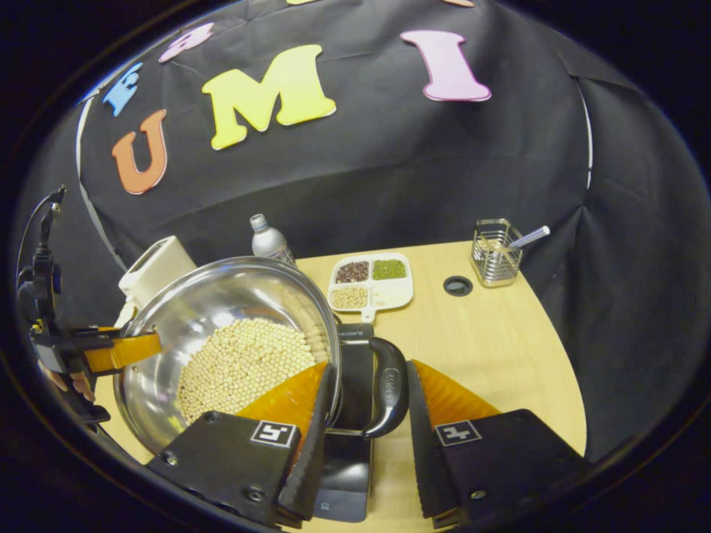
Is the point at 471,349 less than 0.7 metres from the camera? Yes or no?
Yes

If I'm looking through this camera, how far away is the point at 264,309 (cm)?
About 24.5 centimetres

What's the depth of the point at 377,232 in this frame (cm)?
About 66.3 centimetres

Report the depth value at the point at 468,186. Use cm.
About 54.1 centimetres

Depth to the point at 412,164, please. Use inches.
About 20.7 inches

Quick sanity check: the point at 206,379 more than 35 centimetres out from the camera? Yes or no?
No

